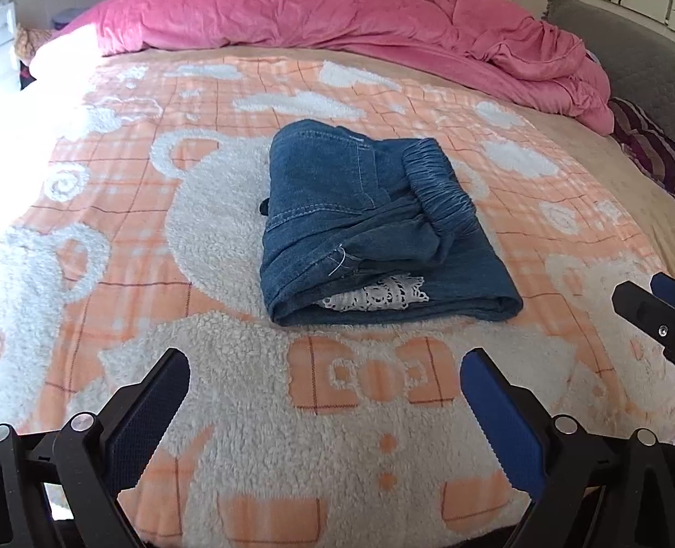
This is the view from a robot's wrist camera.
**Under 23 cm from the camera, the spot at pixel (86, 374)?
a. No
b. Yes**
b.

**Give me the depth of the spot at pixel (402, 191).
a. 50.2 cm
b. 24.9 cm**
b.

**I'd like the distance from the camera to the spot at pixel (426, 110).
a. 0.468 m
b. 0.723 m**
a.

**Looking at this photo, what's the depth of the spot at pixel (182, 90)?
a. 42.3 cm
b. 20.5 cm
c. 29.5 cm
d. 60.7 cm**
a.

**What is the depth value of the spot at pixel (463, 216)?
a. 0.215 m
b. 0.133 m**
a.

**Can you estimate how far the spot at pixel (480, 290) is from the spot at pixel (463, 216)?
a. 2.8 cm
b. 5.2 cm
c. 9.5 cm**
b.

